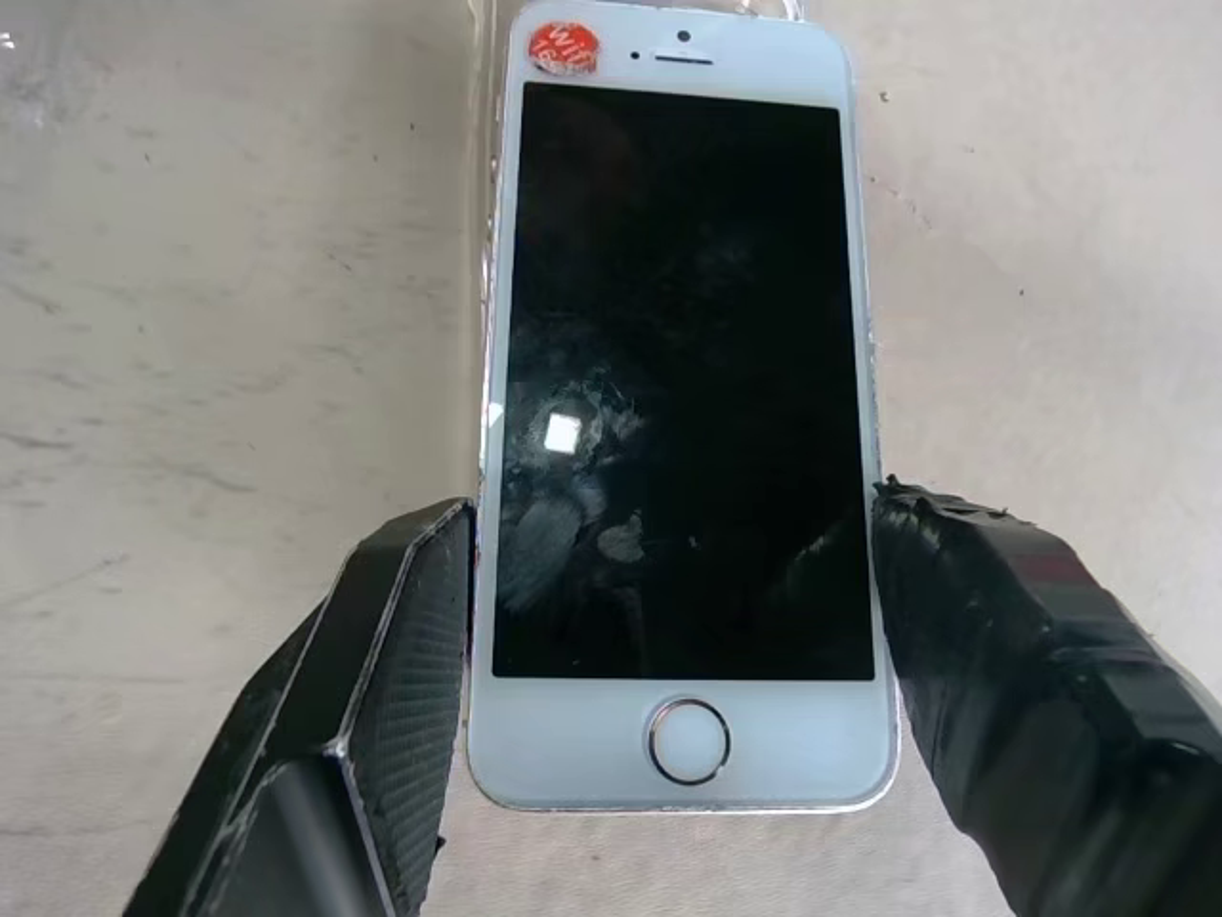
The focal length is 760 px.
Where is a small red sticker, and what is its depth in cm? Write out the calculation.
Location: (562, 48)
Edges: (527, 47), (600, 47)
Size in the image = 600 - 527 = 73 px
Real size ~ 1.1 cm
Depth = focal length * real size / size in the image = 760 * 1.1 / 73 = 11.5 cm
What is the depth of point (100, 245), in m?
0.108
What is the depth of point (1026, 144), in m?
0.153
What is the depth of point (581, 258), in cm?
10.8
